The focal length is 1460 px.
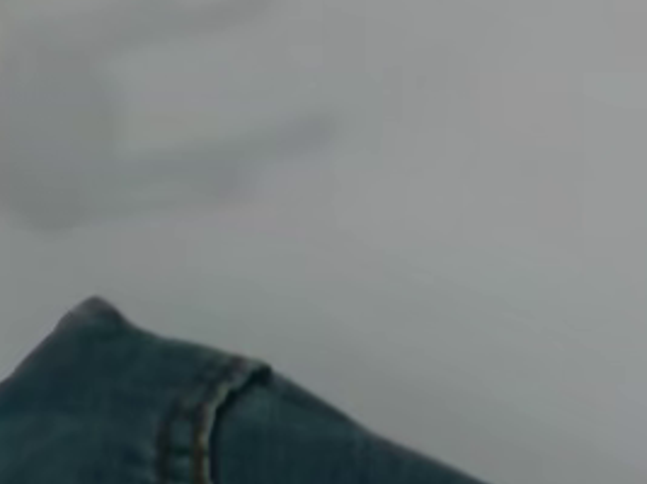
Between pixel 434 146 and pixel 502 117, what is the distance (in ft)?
0.067

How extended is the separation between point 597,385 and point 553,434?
1.7 cm

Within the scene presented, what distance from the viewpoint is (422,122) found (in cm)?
39.8

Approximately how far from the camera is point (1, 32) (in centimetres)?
44.8

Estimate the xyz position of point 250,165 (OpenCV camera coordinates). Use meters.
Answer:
(-0.019, -0.020, 0.394)

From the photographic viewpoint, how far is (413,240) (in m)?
0.368

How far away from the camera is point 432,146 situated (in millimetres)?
391

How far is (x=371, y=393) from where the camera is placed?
335 millimetres

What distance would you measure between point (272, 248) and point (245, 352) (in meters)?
0.034

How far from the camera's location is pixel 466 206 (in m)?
0.374

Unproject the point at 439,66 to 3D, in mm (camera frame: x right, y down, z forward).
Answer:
(32, -48, 413)

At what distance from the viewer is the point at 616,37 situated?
413 mm

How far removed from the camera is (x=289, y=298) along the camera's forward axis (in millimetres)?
359

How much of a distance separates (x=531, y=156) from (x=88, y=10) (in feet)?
0.491

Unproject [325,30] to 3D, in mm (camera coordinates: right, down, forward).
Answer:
(1, -61, 430)

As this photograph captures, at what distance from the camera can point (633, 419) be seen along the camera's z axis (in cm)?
32.3
